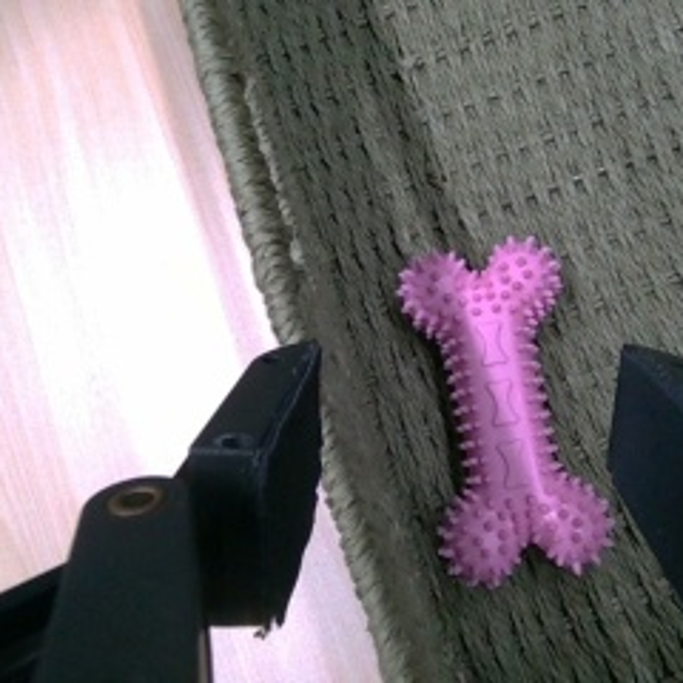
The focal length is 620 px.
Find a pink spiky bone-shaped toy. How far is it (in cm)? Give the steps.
Position in the image: (499, 408)
Edges: (484, 267), (527, 545)
Size in the image = √((527 − 484)² + (545 − 267)²) = 281 px
Real size ≈ 9.5 cm
Distance from the camera = focal length × real size ÷ size in the image = 620 × 9.5 ÷ 281 = 21.0 cm
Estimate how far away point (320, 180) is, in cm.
25.8
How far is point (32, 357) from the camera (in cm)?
26.0
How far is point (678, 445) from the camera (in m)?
0.08
